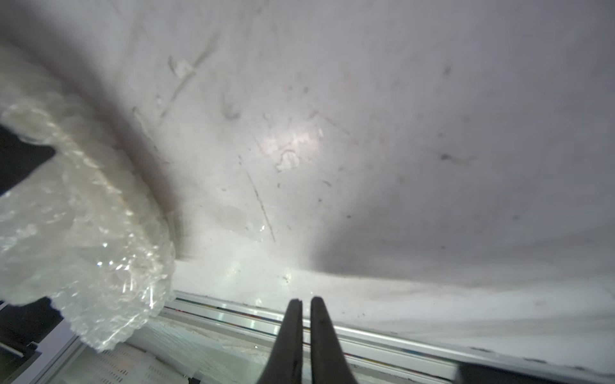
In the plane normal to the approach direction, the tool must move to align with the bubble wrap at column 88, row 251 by 0.105 m left and 0.016 m up.
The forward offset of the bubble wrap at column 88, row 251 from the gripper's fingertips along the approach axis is 0.017 m.
